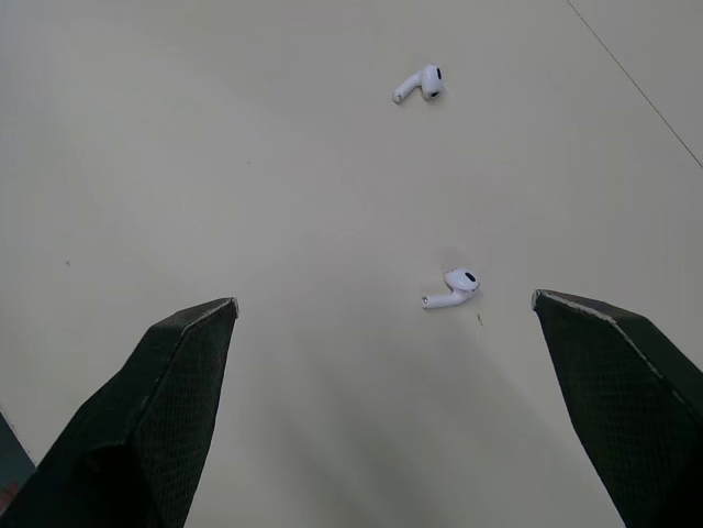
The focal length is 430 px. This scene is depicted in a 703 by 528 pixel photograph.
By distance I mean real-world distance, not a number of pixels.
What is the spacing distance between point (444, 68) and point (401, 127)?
0.046 m

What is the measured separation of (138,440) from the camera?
2.27 inches

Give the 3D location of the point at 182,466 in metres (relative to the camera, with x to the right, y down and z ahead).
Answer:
(-0.028, 0.032, 0.069)

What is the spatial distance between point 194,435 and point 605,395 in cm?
7.2

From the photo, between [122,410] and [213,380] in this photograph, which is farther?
[213,380]

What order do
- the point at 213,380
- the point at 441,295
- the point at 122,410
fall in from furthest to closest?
1. the point at 441,295
2. the point at 213,380
3. the point at 122,410

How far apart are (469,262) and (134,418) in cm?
19.3

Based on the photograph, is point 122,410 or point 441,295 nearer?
point 122,410

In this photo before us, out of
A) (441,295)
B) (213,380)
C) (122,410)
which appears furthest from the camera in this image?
(441,295)

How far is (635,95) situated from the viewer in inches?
10.76

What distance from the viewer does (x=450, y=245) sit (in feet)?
0.749

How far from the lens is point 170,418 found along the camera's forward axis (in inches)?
2.56

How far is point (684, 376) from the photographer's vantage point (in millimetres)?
62

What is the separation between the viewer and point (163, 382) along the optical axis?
0.209 feet

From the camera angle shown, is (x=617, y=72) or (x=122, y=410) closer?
(x=122, y=410)

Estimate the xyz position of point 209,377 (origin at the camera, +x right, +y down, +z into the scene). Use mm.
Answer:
(-28, 21, 83)

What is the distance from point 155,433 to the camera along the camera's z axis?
6.1cm

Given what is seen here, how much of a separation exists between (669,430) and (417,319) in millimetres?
153

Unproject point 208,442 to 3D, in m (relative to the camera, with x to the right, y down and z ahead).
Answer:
(-0.028, 0.034, 0.084)

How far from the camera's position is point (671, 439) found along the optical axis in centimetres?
6.0

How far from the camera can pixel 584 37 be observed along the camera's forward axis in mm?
274

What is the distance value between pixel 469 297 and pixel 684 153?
18.3cm
